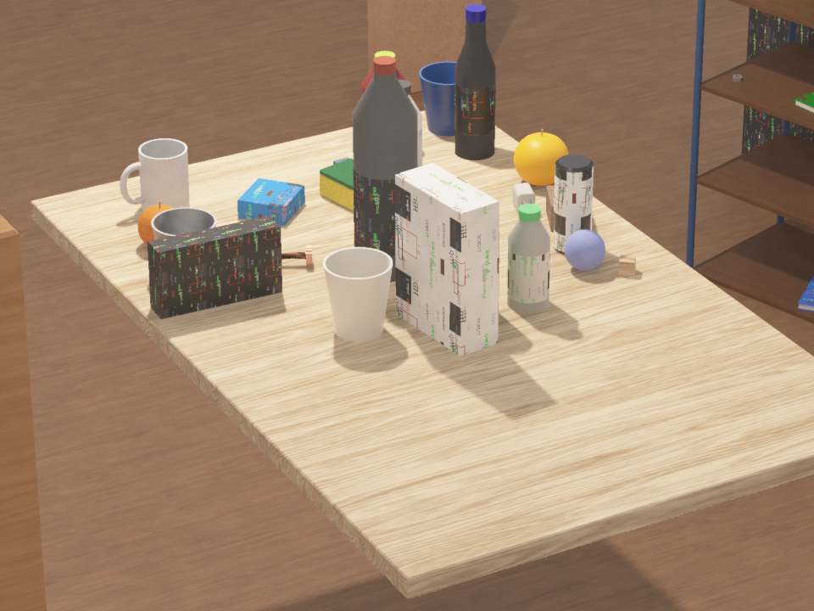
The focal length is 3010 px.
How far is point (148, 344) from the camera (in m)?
5.514
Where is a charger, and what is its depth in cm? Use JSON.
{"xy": [522, 194], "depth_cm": 429.4}
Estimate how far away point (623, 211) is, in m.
5.989
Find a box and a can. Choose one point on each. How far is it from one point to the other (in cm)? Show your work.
Box: pixel (271, 200), depth ~ 428.9 cm
Can: pixel (571, 197), depth ~ 415.3 cm
Difference in the image plane ~ 42.0 cm
Depth difference = 428.9 - 415.3 = 13.6 cm
Straight-line distance = sqrt(difference in the image plane**2 + depth difference**2) = sqrt(42.0**2 + 13.6**2) = 44.1 cm
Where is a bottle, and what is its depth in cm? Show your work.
Position in the image: (475, 91)
Opposite edges: (455, 82), (495, 82)
Size in pixels = 495 - 455 = 40 px
Physical size ~ 5.9 cm
Depth = focal length * physical size / size in pixels = 3010 * 5.9 / 40 = 444.0 cm
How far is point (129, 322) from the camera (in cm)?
558.9
